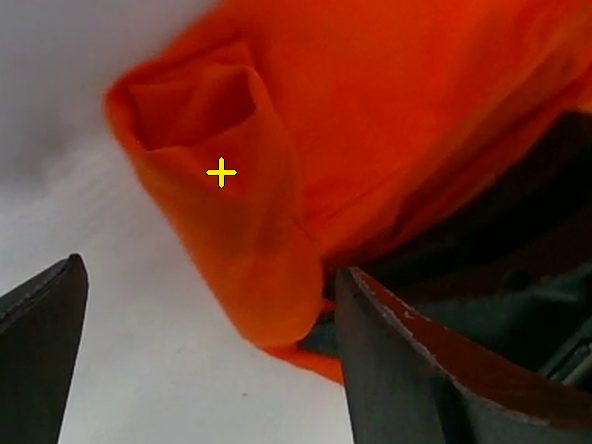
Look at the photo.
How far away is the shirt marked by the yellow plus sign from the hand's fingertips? 27 mm.
